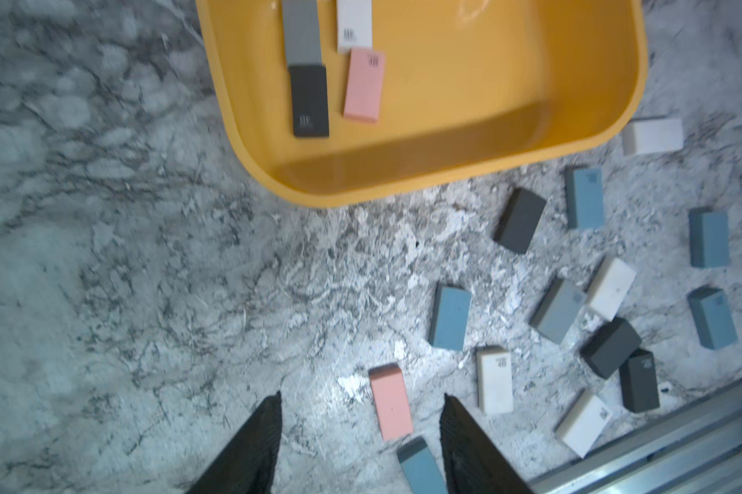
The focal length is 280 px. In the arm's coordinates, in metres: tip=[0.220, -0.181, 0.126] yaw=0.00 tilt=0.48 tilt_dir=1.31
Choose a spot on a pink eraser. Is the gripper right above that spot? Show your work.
Pink eraser: at (391, 401)
Spot straight below the gripper: (334, 319)
Offset right in the picture ~ 0.041 m
Offset up in the picture ~ -0.055 m
Picture right, in the arm's axes = (cos(yaw), sin(yaw)) = (cos(0.00), sin(0.00)) = (1.000, 0.000)
Picture up, in the arm's axes = (-sin(yaw), cos(yaw)) = (0.000, 1.000)
Move = offset right * picture right + offset up * picture up = 0.041 * (1.000, 0.000) + (-0.055) * (0.000, 1.000) = (0.041, -0.055) m
Target = tip + move = (0.220, -0.181) + (0.041, -0.055) = (0.261, -0.236) m
Distance to move = sqrt(0.041**2 + (-0.055)**2) = 0.069 m
Lined up (within 0.02 m)? 0.069 >= 0.02, so no
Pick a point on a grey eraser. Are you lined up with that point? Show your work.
Grey eraser: at (301, 31)
Spot straight below the gripper: (334, 319)
Offset right in the picture ~ -0.023 m
Offset up in the picture ~ 0.189 m
Picture right, in the arm's axes = (cos(yaw), sin(yaw)) = (cos(0.00), sin(0.00)) = (1.000, 0.000)
Picture up, in the arm's axes = (-sin(yaw), cos(yaw)) = (0.000, 1.000)
Move = offset right * picture right + offset up * picture up = -0.023 * (1.000, 0.000) + 0.189 * (0.000, 1.000) = (-0.023, 0.189) m
Target = tip + move = (0.220, -0.181) + (-0.023, 0.189) = (0.197, 0.008) m
Distance to move = sqrt((-0.023)**2 + 0.189**2) = 0.190 m
Lined up (within 0.02 m)? 0.190 >= 0.02, so no
